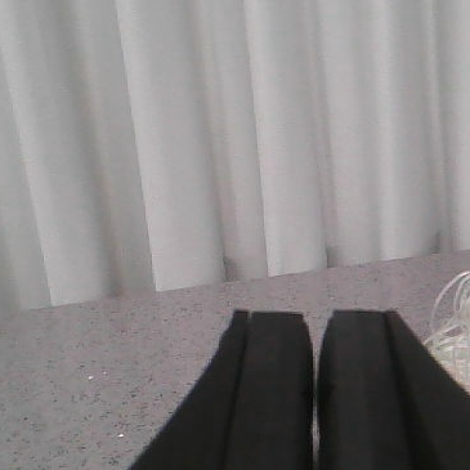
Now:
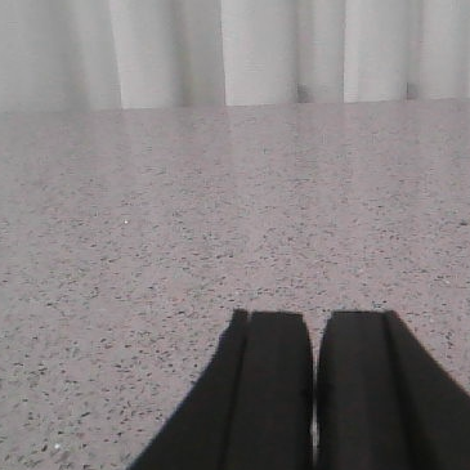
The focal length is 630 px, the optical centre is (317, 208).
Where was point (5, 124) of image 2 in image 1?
out of view
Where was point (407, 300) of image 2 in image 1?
out of view
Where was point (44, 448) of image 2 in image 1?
out of view
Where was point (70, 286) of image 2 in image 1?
out of view
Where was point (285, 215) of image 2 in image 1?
hidden
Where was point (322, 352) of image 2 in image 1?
on the gripper
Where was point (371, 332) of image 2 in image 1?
on the gripper
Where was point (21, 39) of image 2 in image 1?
out of view
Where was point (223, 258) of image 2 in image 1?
out of view
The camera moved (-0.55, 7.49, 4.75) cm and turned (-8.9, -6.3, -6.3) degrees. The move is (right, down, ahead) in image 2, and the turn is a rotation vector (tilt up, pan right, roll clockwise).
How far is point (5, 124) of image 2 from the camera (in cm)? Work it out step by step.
In image 1: out of view, so can't triangulate
Depth ≈ 65.8 cm
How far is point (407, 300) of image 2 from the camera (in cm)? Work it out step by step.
In image 1: out of view, so can't triangulate
Depth ≈ 30.4 cm
